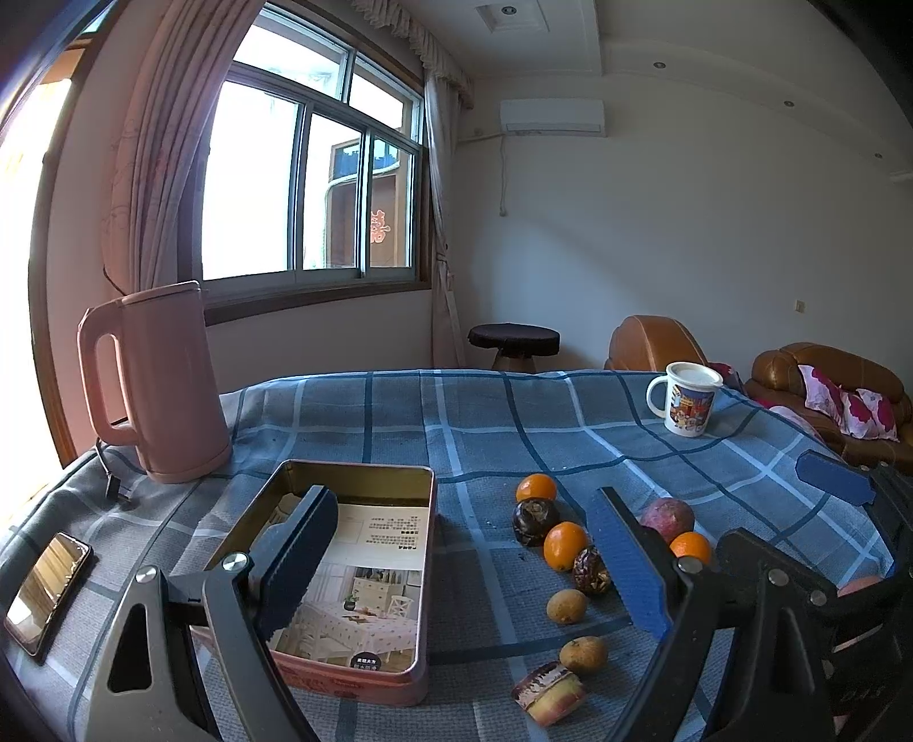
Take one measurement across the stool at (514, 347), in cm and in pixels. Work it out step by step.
Actual size ≈ 58.1 cm
Opposite edges: (470, 344), (559, 351)
Apparent size = √((559 - 470)² + (351 - 344)²) = 89 px
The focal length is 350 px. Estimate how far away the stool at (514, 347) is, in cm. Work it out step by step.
Distance from the camera = focal length · actual size / apparent size = 350 · 58.1 / 89 = 228.5 cm
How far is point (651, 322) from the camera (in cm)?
143.9
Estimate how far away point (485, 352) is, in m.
2.64
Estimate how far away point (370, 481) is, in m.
0.32
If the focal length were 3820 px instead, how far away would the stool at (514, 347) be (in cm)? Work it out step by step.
Distance from the camera = focal length · actual size / apparent size = 3820 · 58.1 / 89 = 2493.7 cm
